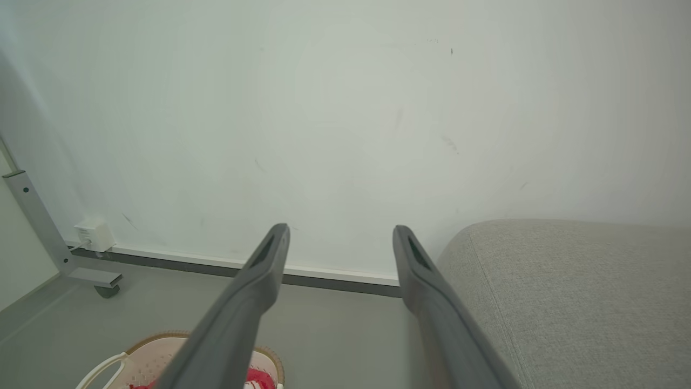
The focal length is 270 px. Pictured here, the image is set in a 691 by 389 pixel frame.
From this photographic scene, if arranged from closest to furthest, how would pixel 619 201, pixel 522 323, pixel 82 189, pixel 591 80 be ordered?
pixel 522 323
pixel 591 80
pixel 619 201
pixel 82 189

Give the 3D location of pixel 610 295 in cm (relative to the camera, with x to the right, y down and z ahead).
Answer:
(28.2, 8.5, 26.2)

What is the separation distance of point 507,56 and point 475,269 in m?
0.369

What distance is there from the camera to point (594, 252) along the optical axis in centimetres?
32.2

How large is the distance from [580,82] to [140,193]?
3.439 ft

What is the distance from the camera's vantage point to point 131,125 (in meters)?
0.633

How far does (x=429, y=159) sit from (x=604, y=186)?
1.165ft

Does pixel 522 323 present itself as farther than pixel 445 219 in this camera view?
No

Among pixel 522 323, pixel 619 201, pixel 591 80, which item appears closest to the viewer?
pixel 522 323

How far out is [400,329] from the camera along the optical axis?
2.135 feet

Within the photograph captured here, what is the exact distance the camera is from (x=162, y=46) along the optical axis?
53.2 cm

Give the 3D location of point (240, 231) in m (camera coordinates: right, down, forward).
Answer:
(-0.290, 0.046, 0.731)

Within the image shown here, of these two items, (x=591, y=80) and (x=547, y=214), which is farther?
(x=547, y=214)

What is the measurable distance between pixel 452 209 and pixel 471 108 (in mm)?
212

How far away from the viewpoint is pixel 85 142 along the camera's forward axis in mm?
683

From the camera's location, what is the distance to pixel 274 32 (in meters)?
0.486

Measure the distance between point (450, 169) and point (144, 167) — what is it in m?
0.769

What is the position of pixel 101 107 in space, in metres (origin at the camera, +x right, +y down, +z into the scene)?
(-0.604, -0.267, 0.624)

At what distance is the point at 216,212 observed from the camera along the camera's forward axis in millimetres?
713

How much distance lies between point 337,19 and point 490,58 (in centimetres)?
27.8

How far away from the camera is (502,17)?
41.3 cm

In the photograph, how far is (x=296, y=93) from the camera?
0.531m

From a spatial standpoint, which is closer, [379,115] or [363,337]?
[379,115]
